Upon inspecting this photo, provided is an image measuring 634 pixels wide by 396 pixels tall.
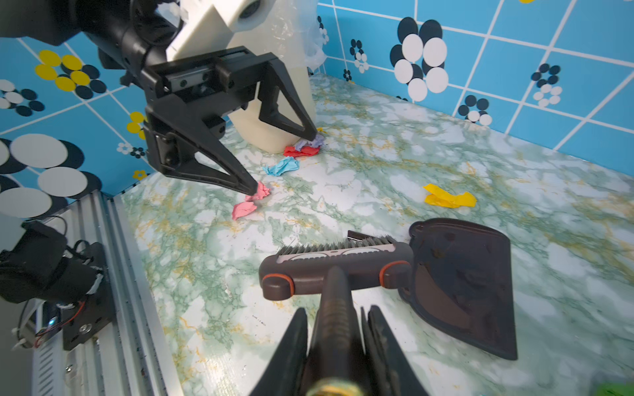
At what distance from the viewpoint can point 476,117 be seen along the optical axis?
0.512m

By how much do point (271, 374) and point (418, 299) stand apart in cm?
30.2

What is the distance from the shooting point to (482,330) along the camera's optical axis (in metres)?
0.283

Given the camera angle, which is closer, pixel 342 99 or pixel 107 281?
pixel 107 281

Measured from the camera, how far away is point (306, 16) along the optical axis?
40.5 cm

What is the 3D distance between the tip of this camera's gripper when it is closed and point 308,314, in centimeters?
26.8

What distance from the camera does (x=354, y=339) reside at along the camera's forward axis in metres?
0.078

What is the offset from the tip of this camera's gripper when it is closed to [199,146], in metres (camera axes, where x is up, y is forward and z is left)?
(0.080, 0.061, 0.094)

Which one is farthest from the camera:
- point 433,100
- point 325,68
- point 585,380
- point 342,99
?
point 325,68

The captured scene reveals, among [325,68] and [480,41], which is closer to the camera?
[480,41]

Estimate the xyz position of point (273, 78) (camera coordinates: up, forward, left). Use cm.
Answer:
(10.8, 22.6, 6.2)

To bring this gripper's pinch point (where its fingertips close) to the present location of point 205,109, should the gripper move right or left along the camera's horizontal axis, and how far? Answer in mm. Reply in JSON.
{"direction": "left", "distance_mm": 112}

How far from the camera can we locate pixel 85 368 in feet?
1.097

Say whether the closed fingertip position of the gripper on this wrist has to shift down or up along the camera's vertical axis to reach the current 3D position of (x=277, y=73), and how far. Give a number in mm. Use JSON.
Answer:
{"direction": "up", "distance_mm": 161}

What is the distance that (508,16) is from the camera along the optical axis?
0.381 m

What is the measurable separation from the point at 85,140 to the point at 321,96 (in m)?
0.620

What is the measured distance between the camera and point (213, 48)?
0.181 m

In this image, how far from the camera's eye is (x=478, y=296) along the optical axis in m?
0.308

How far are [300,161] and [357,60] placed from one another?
357mm

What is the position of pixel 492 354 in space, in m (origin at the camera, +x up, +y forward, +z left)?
(-0.187, 0.271, -0.192)

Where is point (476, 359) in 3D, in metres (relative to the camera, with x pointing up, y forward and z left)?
(-0.193, 0.271, -0.172)

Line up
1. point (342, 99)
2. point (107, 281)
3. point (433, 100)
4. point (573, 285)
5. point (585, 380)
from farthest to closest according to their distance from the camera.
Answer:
point (342, 99) → point (433, 100) → point (107, 281) → point (573, 285) → point (585, 380)

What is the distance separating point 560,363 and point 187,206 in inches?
26.25

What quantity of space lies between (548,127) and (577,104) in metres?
0.053

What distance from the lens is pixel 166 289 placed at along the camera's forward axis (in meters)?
0.389

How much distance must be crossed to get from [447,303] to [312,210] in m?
0.265
